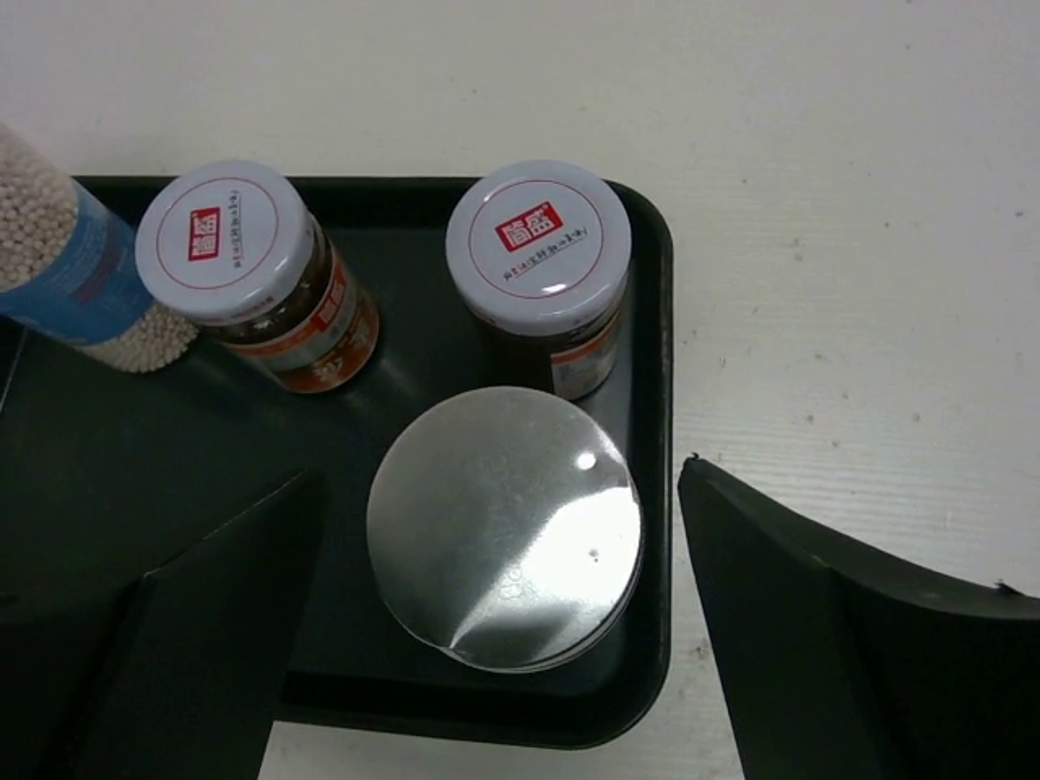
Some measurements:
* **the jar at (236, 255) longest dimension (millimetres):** 103
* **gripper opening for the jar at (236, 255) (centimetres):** 5.7
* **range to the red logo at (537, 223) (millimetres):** 211
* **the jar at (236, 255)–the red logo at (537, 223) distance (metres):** 0.103
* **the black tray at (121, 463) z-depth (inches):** 11.8
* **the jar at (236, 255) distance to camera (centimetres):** 21.7
